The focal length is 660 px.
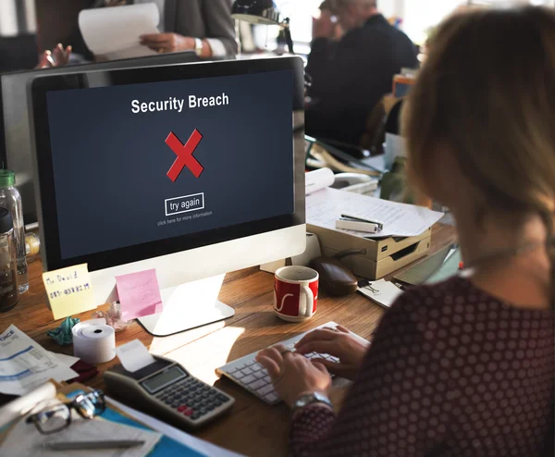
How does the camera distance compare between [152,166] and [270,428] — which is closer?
[270,428]

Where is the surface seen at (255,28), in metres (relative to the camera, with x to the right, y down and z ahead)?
(-0.20, -1.82, 6.04)

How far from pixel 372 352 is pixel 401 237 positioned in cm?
84

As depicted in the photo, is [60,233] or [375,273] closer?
[60,233]

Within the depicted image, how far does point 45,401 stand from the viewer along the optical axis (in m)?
0.97

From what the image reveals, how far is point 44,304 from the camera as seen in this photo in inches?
54.7

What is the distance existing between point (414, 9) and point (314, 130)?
2.39 meters

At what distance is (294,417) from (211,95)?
0.62 metres

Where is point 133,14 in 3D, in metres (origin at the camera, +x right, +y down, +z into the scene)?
(-0.49, -0.74, 2.28)

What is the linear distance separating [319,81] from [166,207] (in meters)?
2.80

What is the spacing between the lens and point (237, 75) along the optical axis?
1.28 meters

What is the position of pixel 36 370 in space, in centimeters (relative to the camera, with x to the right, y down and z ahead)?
(-40, 24, 111)

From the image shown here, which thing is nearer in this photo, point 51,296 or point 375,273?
point 51,296

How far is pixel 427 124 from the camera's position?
740 millimetres

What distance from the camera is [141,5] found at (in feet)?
7.56

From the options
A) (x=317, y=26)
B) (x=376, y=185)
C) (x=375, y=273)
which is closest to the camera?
(x=375, y=273)

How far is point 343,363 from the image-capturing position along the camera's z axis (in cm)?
115

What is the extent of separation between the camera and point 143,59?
156cm

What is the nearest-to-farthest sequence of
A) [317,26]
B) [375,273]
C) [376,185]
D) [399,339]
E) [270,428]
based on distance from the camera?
1. [399,339]
2. [270,428]
3. [375,273]
4. [376,185]
5. [317,26]

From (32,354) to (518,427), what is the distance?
80 cm

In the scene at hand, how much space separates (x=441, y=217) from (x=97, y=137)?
3.57 feet

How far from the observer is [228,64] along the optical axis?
1.26m

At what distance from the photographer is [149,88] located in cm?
117
